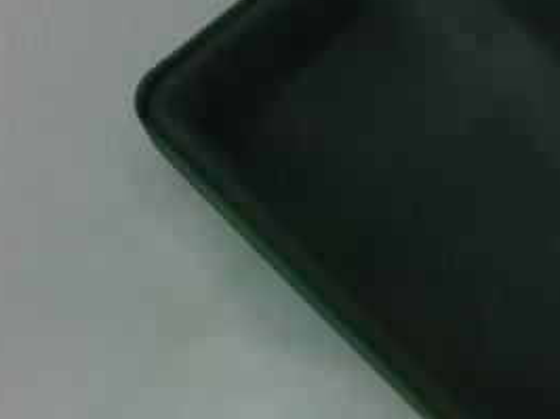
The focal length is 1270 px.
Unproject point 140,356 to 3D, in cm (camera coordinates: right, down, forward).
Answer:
(-2.8, 2.9, 25.7)

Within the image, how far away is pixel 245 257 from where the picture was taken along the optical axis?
0.26 metres

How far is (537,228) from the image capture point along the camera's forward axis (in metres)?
0.25

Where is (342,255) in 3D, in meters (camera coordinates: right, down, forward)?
(0.012, 0.009, 0.253)

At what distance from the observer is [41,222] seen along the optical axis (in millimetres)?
272

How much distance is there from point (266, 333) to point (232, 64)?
5.9cm

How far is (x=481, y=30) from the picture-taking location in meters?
0.26

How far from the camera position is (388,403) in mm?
244

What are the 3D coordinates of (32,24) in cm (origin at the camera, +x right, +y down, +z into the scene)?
(-5.3, -3.9, 29.1)

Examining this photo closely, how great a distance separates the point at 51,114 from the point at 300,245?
2.51 inches

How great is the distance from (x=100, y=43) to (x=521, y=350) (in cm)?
11.5

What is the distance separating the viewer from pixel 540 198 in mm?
250

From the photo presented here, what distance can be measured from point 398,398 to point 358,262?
0.03 metres

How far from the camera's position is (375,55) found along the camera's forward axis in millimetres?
270

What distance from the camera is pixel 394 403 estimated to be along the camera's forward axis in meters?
0.24

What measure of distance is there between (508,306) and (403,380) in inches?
0.98

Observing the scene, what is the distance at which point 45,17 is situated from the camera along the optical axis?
0.955ft

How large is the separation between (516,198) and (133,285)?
3.12 inches
